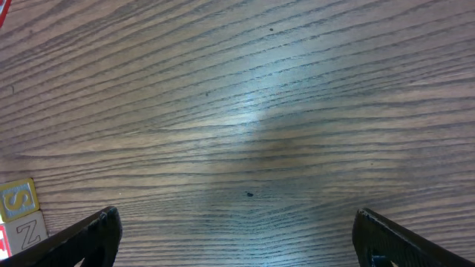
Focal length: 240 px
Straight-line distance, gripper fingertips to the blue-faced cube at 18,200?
about 20.8 cm

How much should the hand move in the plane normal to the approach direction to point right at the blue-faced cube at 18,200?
18.0 cm left, 6.2 cm down

